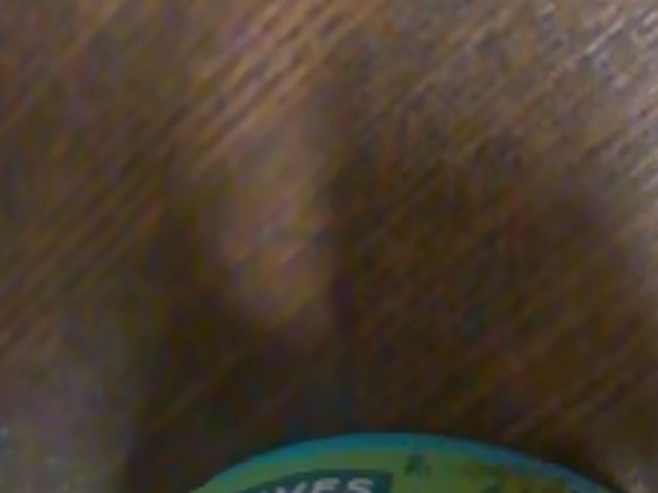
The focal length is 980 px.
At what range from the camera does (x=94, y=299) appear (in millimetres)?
93

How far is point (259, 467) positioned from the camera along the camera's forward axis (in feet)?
0.278

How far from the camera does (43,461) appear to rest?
0.323 feet

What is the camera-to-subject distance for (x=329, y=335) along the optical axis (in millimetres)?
91

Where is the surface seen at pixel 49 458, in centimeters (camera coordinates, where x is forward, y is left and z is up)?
(9.8, 2.8, -2.2)

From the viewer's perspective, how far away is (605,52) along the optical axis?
81mm

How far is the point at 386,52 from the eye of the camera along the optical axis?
8.3cm

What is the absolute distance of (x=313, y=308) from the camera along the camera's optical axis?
0.296ft

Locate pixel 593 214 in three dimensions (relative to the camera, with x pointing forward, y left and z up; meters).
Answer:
(0.084, -0.023, 0.003)

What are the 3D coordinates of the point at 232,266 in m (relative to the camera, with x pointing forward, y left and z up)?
(0.090, 0.009, -0.002)

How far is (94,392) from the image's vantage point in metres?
0.096

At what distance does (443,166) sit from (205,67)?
0.022 m

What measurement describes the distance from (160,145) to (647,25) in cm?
4.3

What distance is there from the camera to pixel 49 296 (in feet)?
0.307

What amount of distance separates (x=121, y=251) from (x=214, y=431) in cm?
2.0

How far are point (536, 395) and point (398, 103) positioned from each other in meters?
0.029

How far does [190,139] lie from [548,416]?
41 millimetres
